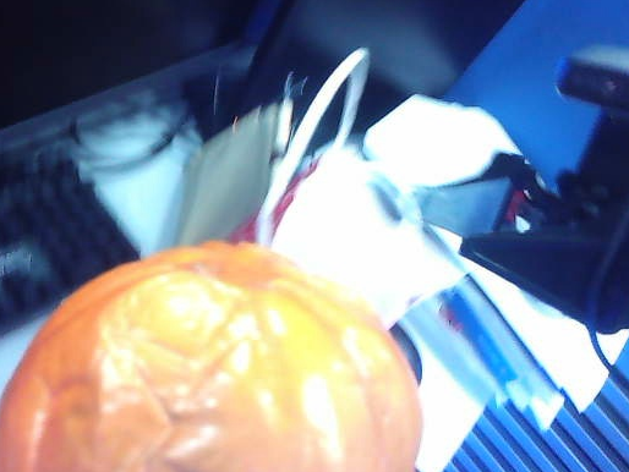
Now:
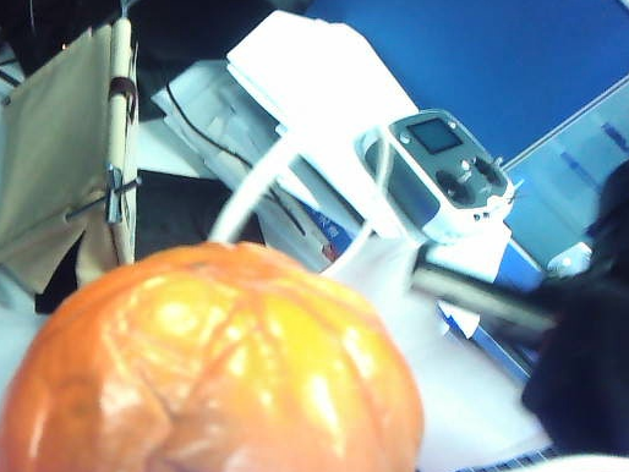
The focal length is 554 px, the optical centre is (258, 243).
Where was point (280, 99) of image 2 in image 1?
[411, 173]
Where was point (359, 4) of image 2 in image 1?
[492, 92]
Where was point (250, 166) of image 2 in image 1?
hidden
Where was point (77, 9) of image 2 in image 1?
[251, 93]
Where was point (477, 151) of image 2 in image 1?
hidden
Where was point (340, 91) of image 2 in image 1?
[469, 168]
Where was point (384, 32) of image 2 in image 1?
[519, 117]
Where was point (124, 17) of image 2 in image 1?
[287, 102]
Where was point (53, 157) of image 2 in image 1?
[221, 206]
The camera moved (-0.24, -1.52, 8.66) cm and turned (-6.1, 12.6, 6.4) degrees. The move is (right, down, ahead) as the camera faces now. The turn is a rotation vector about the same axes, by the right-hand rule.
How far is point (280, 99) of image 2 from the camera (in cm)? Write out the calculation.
Same point in image 1: (411, 173)
Lens distortion: small
Without the rotation = (411, 173) rotated by (6.1, -12.6, -6.4) degrees = (276, 106)
Disparity in y = 106 - 99 = 7 px, too small to triangulate
Depth by eye ≈ 57.4 cm
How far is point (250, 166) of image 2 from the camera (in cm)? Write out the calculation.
Same point in image 1: hidden, so can't triangulate
Depth by eye ≈ 62.9 cm
